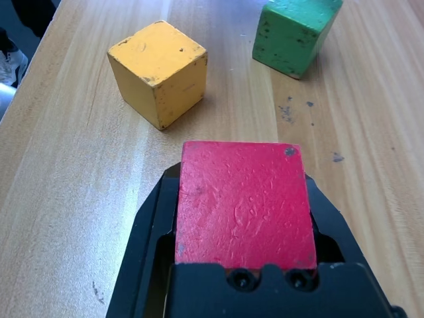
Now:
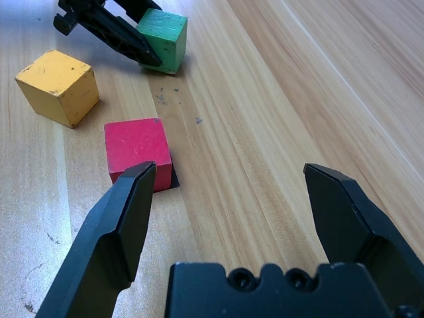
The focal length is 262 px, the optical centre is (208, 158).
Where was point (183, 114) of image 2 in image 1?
[315, 142]
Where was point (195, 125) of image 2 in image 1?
[332, 164]
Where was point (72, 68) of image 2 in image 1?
[181, 49]
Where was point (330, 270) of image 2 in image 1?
on the gripper
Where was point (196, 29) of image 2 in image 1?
[349, 21]
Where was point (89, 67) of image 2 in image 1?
[203, 51]
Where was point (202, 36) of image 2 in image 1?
[357, 31]
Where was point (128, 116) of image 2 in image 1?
[236, 128]
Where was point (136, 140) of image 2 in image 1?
[253, 185]
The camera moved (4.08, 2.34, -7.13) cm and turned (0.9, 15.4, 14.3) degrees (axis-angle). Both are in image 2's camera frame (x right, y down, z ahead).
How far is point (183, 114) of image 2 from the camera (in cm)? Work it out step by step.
In image 1: (315, 142)
Lens distortion: small
Without the rotation = (315, 142) rotated by (-0.9, -15.4, -14.3) degrees = (234, 131)
Shift in x = 234 − 183 = 51 px
Pixels from centre = 234 − 208 = 26 px
Depth = (focal length × move right − pixels from centre × move ahead) ÷ shift = (262 × 4.08 − 26 × (-7.13)) ÷ 51 = (1068.96 − (-185.38)) ÷ 51 = 1254.34 ÷ 51 = 24.6 cm
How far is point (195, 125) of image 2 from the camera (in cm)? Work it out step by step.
In image 1: (332, 164)
Lens distortion: small
Without the rotation = (332, 164) rotated by (-0.9, -15.4, -14.3) degrees = (253, 147)
Shift in x = 253 − 195 = 58 px
Pixels from centre = 253 − 208 = 45 px
Depth = (focal length × move right − pixels from centre × move ahead) ÷ shift = (262 × 4.08 − 45 × (-7.13)) ÷ 58 = (1068.96 − (-320.85)) ÷ 58 = 1389.81 ÷ 58 = 24.0 cm
